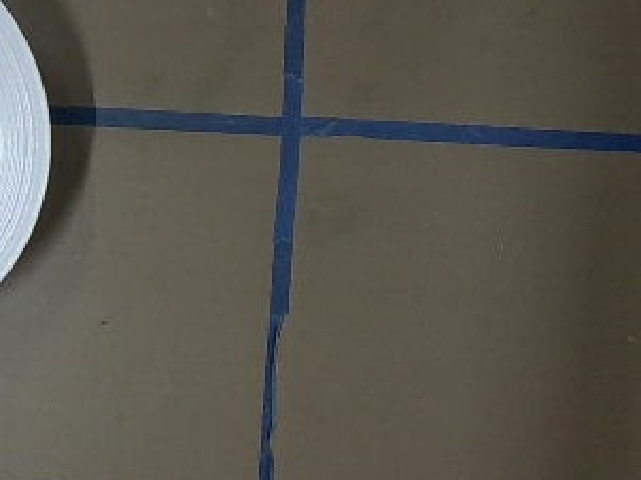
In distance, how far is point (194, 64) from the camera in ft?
1.643

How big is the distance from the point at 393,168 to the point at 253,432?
0.162 m

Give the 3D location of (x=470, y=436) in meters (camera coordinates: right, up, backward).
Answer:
(0.082, -0.107, -0.557)

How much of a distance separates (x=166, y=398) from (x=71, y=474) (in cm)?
6.6

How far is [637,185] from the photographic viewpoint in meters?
0.537

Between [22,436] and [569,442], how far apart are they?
0.299 meters

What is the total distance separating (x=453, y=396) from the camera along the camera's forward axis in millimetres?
551

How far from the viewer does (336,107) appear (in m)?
0.512

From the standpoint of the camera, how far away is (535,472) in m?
0.565

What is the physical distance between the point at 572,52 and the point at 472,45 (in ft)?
0.177

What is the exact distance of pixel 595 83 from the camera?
524 mm

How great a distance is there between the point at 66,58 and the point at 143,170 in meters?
0.070

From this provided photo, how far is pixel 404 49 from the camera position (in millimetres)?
510

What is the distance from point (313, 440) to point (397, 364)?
2.45 inches

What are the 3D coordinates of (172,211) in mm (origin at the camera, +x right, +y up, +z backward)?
(-78, 15, -515)

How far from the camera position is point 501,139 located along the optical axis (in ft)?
1.722

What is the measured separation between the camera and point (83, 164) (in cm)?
50.6

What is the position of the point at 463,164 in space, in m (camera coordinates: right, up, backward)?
(0.076, 0.040, -0.525)
